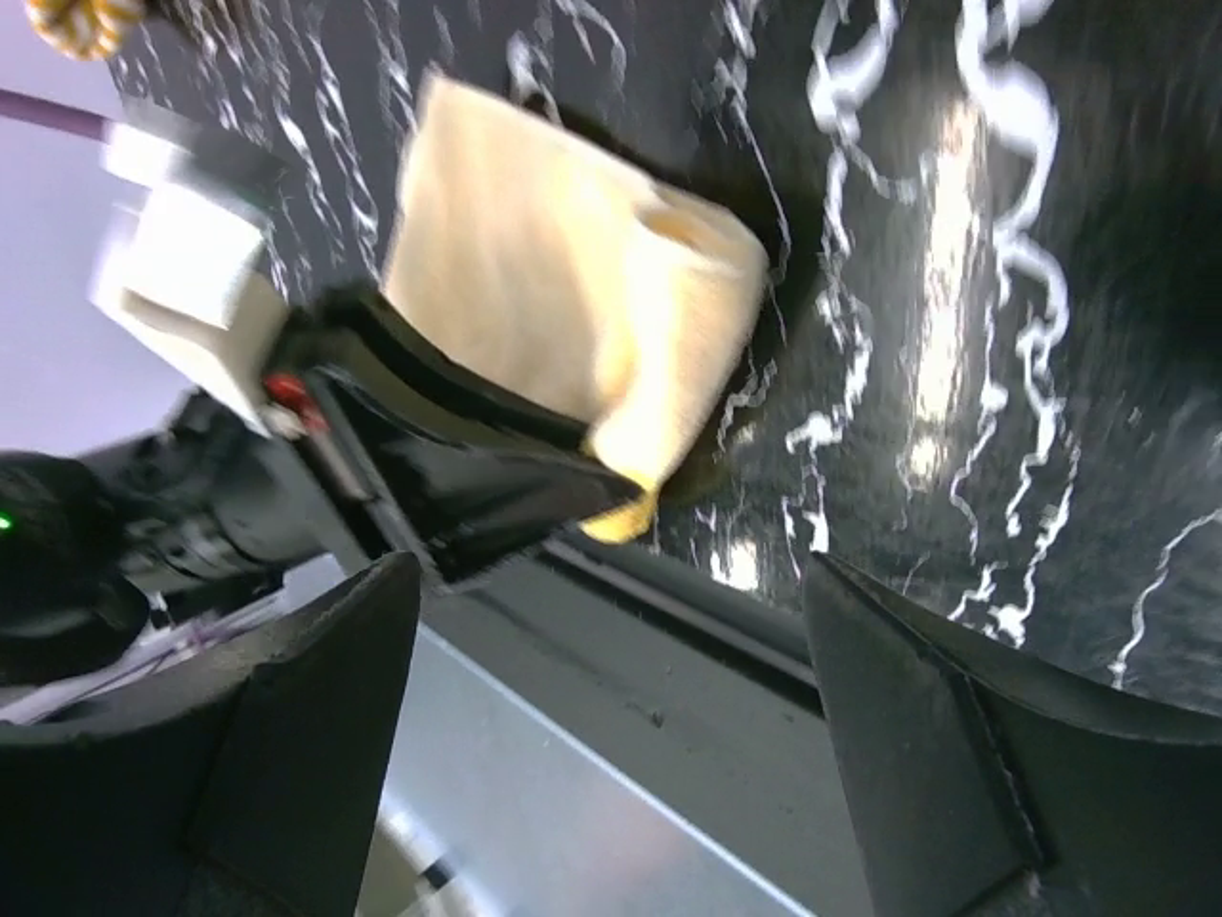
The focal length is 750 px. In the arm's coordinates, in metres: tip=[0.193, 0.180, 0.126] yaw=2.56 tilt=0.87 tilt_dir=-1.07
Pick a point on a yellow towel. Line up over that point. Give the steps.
Yellow towel: pixel (566, 276)
Spot straight below the gripper: (899, 396)
Gap right in the image ≈ -0.144 m
Gap up in the image ≈ 0.011 m
Image right, in the arm's axes = (cos(yaw), sin(yaw)) = (cos(2.56), sin(2.56)) = (-0.836, 0.549)
Image up, in the arm's axes = (-sin(yaw), cos(yaw)) = (-0.549, -0.836)
Move = gap right × image right + gap up × image up = -0.144 × (-0.836, 0.549) + 0.011 × (-0.549, -0.836) = (0.114, -0.088) m
Goal = tip + move = (0.193, 0.180) + (0.114, -0.088) = (0.307, 0.092) m
Length of the move = √(0.114² + (-0.088)²) = 0.144 m
Lined up already (within 0.02 m)? 0.144 ≥ 0.02, so no
